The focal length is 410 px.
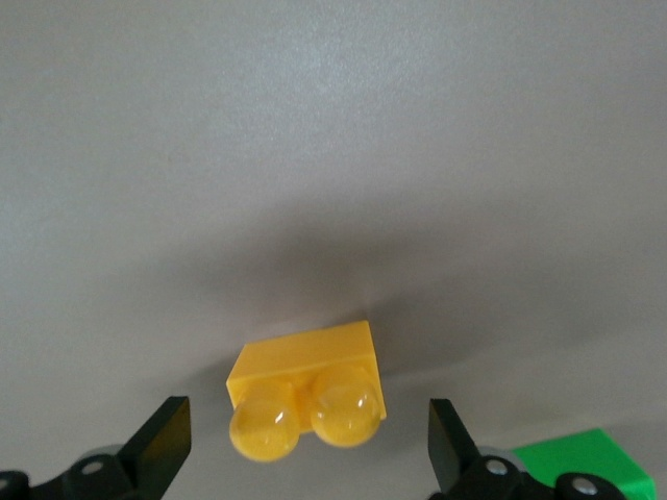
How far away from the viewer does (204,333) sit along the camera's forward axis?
19.5 centimetres

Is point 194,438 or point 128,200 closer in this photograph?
point 128,200

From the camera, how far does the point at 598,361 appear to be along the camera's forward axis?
20.2 cm

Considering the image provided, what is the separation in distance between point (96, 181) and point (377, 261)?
0.132 meters

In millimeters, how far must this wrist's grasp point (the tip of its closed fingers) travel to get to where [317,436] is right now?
55

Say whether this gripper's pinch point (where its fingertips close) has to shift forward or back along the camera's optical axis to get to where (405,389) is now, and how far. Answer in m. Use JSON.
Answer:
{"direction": "forward", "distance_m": 0.039}

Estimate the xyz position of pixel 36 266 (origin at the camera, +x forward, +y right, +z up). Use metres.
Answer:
(0.187, -0.140, -0.005)

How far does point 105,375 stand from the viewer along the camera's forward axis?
0.652ft

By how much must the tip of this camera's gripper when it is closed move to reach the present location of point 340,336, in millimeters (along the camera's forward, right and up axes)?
(16, 12, 25)

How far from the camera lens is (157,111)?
0.568 ft

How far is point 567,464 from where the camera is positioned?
196 mm

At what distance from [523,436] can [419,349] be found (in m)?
0.076

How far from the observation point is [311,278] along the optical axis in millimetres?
190

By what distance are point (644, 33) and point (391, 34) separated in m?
0.107

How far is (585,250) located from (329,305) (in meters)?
0.123

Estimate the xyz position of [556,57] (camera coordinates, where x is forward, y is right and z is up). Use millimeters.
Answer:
(171, 94, 84)

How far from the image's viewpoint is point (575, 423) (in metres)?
0.209

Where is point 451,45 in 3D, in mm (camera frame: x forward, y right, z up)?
(169, 49, 88)

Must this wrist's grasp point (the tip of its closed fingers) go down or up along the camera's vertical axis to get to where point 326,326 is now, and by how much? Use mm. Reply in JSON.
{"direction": "up", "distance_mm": 28}

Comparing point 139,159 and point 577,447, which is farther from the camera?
point 577,447

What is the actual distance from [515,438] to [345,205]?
151 mm

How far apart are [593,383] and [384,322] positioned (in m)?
0.114

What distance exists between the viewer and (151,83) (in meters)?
0.171

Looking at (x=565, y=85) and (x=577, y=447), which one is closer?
(x=565, y=85)

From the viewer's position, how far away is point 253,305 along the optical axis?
192mm
